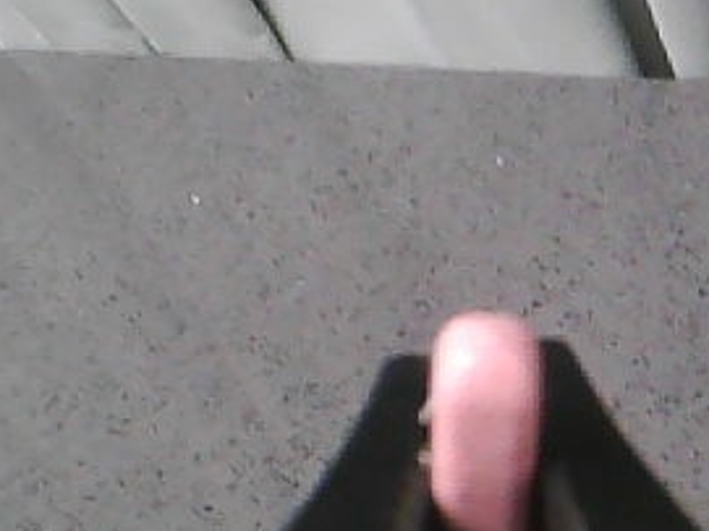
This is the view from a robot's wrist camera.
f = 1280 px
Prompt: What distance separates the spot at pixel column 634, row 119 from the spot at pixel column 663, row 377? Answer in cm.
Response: The segment joining the spot at pixel column 634, row 119 and the spot at pixel column 663, row 377 has a length of 13.5 cm.

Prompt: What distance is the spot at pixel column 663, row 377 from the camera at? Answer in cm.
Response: From the viewpoint of this photo, the spot at pixel column 663, row 377 is 43.0 cm away.

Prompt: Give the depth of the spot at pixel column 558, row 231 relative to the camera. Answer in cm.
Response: The distance from the camera to the spot at pixel column 558, row 231 is 49.6 cm.

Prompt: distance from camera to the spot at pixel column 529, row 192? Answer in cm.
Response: Looking through the camera, the spot at pixel column 529, row 192 is about 51.7 cm away.

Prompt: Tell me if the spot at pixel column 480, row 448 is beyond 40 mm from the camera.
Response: yep

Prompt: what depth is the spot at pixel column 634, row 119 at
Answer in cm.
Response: The depth of the spot at pixel column 634, row 119 is 52.2 cm.

